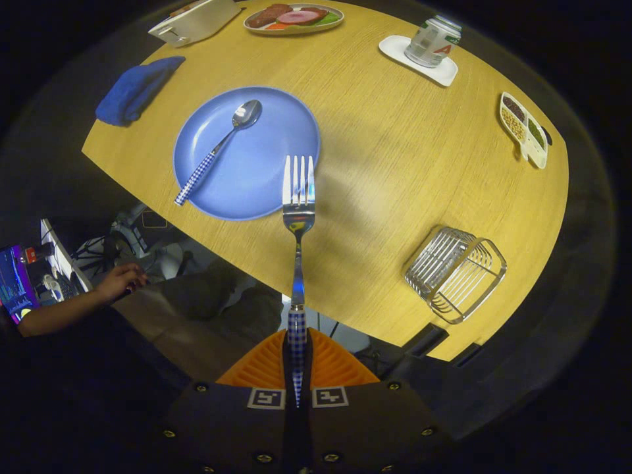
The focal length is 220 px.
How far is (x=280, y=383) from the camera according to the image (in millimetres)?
74

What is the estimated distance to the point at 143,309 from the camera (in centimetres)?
26.5

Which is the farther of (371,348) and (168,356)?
(371,348)

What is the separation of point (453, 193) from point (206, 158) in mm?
344

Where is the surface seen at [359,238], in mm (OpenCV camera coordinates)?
(57, 2, 280)

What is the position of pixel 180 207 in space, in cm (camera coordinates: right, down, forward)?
(-20.8, -5.4, 28.4)

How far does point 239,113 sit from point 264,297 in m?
0.568

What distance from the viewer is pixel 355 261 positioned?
28.7 centimetres

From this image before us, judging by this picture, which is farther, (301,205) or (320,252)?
(320,252)

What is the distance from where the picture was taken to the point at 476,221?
0.870 feet

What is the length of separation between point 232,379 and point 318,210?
236 millimetres

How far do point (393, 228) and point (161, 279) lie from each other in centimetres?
141.6

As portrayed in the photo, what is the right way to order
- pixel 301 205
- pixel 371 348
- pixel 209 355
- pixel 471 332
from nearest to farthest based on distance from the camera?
1. pixel 301 205
2. pixel 209 355
3. pixel 471 332
4. pixel 371 348

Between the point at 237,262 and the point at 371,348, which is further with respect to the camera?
the point at 371,348

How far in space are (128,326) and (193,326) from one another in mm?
127

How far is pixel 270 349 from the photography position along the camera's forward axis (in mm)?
105

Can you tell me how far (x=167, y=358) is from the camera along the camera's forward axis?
0.194 m

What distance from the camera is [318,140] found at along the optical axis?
0.747 feet

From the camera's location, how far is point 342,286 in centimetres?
29.5

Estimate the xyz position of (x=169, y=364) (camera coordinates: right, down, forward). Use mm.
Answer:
(-189, 191, 185)

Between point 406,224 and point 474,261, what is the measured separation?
0.149 metres

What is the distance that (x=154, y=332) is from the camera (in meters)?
0.229

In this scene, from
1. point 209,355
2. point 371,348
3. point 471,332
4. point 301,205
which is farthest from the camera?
point 371,348
